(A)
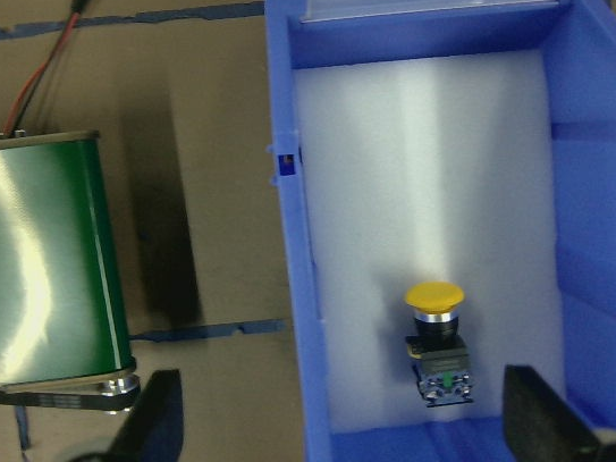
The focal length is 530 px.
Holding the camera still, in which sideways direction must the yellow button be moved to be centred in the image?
left
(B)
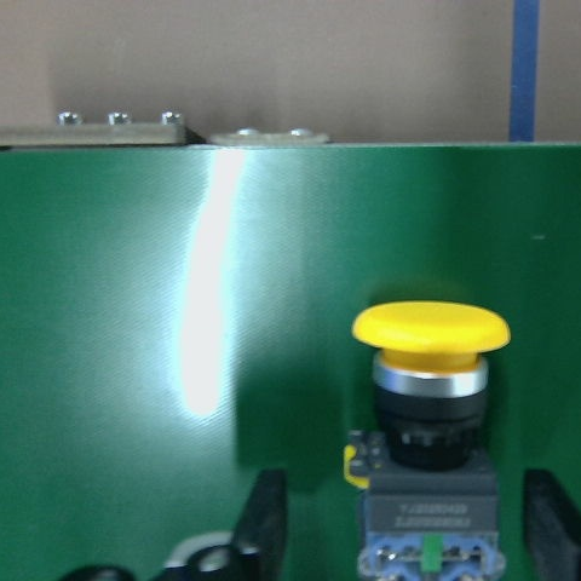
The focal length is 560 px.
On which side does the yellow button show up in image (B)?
right
